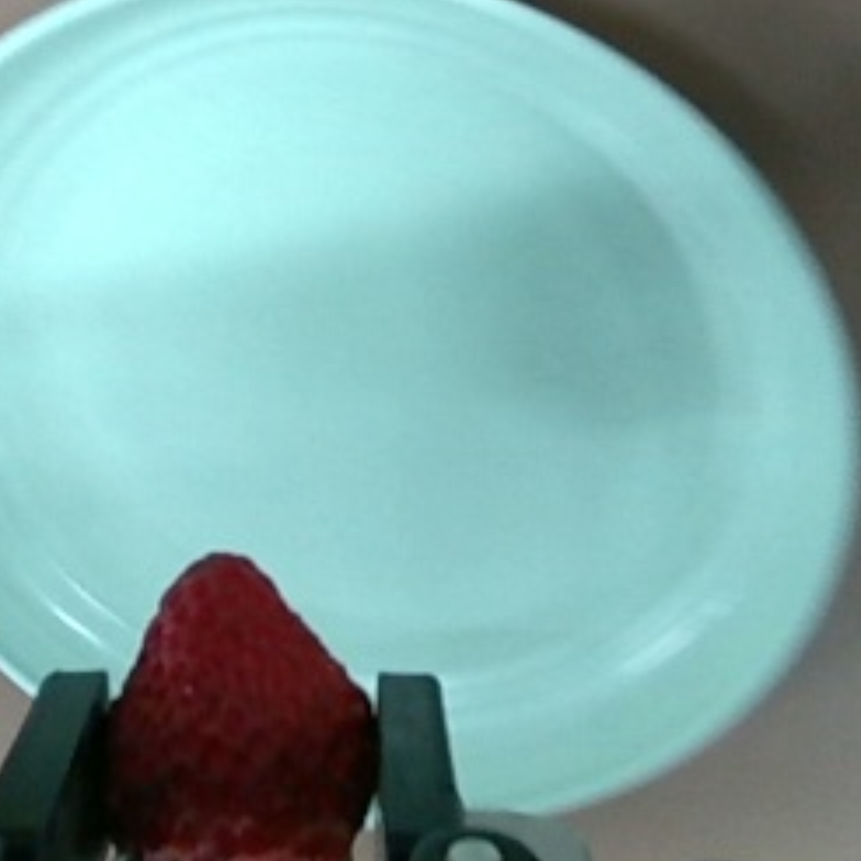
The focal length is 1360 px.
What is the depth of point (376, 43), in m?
0.243
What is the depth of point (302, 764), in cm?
14.0
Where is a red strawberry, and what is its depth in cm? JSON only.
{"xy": [236, 761], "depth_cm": 13.9}
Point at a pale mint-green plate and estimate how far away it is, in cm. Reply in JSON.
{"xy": [348, 309], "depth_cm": 26.9}
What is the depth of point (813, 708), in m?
0.297
